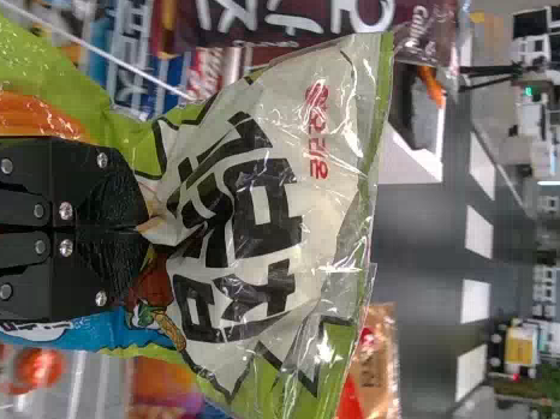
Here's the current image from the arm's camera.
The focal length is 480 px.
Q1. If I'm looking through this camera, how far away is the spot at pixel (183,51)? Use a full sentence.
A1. In this image, the depth of the spot at pixel (183,51) is roughly 15.6 inches.

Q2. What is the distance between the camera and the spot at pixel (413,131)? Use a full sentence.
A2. The spot at pixel (413,131) appears at a camera distance of 54.8 inches.

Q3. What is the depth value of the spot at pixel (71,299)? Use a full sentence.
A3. The spot at pixel (71,299) sits 5.6 inches from the camera.

